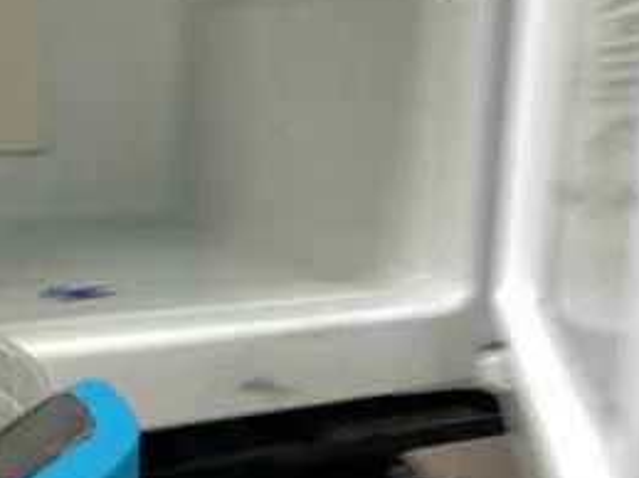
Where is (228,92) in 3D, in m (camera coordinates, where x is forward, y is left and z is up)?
(0.611, 0.050, 0.080)

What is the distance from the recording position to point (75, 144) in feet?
2.070

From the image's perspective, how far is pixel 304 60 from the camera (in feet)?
1.827

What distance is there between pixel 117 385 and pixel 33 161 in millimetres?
277

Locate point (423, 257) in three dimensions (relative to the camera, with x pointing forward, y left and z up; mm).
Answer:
(489, -45, -8)

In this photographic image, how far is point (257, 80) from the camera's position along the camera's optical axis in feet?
1.934

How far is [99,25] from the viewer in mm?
628

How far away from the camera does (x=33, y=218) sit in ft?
2.034

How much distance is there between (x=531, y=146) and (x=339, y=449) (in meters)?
0.143

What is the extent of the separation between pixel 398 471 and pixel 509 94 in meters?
0.161

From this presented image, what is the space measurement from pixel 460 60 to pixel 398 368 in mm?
134

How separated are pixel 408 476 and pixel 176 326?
12.5 centimetres

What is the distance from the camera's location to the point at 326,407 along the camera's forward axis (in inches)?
17.60

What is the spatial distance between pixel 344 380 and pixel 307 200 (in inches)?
5.70

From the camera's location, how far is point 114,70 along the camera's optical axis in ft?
2.090

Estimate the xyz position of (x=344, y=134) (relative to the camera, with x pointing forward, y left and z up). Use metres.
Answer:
(0.532, -0.011, 0.050)

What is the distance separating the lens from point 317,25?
55.0 cm

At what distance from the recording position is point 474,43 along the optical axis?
47.4 cm
